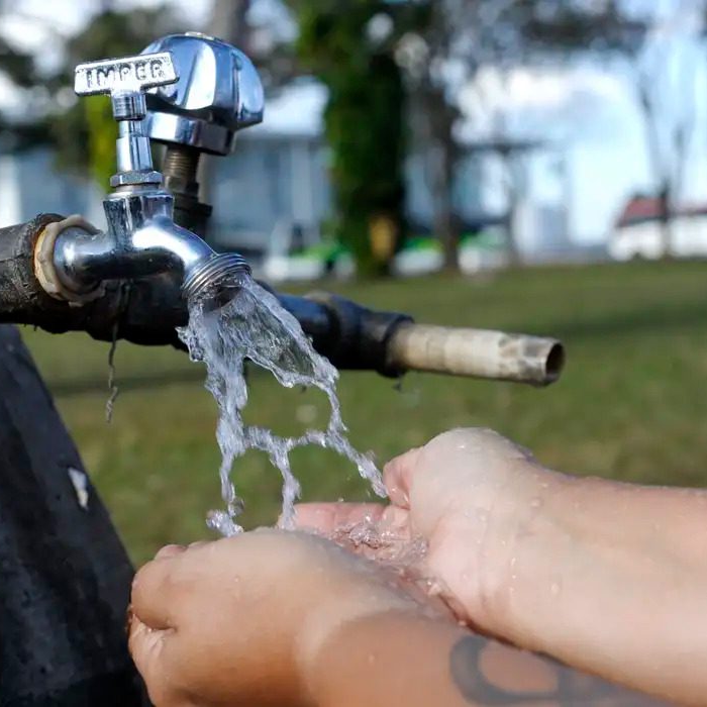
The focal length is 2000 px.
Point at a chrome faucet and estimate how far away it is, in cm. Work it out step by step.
Location: (132, 201)
Edge pixels: (125, 57), (134, 277)
Span in pixels = √((134 - 125)² + (277 - 57)²) = 220 px
Real span ≈ 9.3 cm
Distance = focal length · real span / span in pixels = 2000 · 9.3 / 220 = 84.5 cm
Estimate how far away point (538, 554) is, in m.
0.844
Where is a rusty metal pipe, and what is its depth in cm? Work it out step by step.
Location: (476, 354)
Edge pixels: (386, 344), (564, 363)
Span in pixels = √((564 - 386)² + (363 - 344)²) = 179 px
Real span ≈ 9.5 cm
Distance = focal length · real span / span in pixels = 2000 · 9.5 / 179 = 106.1 cm
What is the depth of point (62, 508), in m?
1.072
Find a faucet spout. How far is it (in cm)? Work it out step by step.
Location: (138, 257)
Edge pixels: (38, 262), (249, 266)
Span in pixels = √((249 - 38)² + (266 - 262)²) = 211 px
Real span ≈ 8.9 cm
Distance = focal length · real span / span in pixels = 2000 · 8.9 / 211 = 84.4 cm
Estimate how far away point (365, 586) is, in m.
0.795
